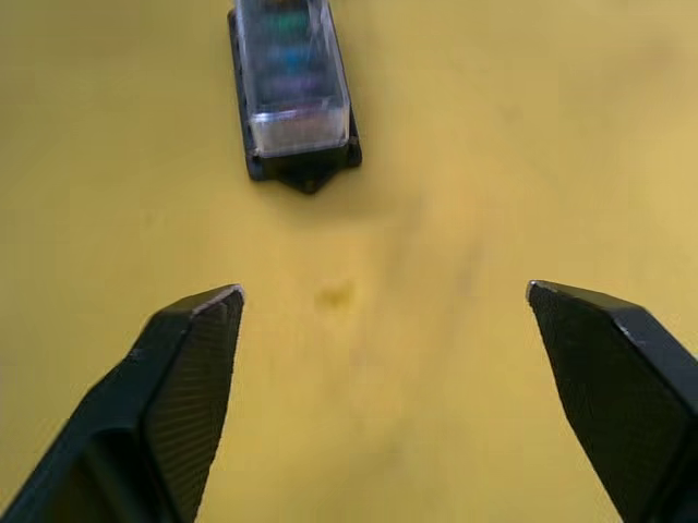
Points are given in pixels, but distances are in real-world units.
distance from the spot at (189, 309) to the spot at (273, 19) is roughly 0.16 m
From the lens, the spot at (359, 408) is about 0.17 m away.
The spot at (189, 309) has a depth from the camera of 0.08 m.
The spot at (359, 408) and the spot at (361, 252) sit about 0.07 m from each other.
